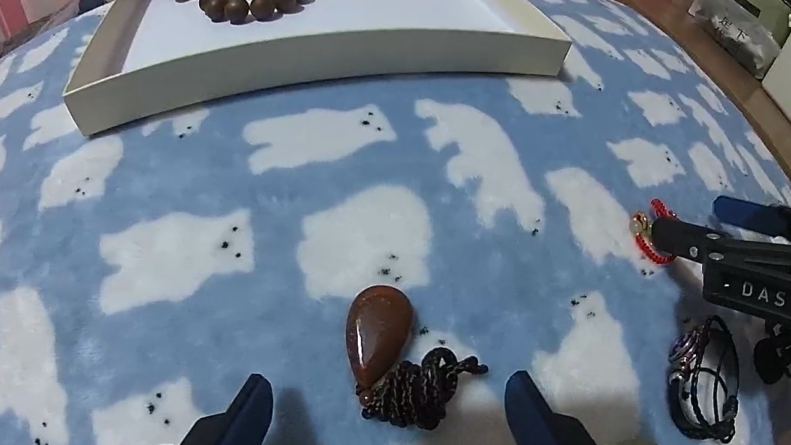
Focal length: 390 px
Q: Which way must the white tray @ <156, 54> move to reach the brown teardrop pendant, left or right?
A: right
Q: Is the 1 cm opening of the gripper wide enough for the brown teardrop pendant? True or false?
A: false
Q: From the camera's viewpoint, does the brown teardrop pendant sit closer or farther than the white tray @ <156, 54>?
A: closer
Q: in the photo, does the brown teardrop pendant have to go down or up to get to the white tray @ <156, 54>?
A: up
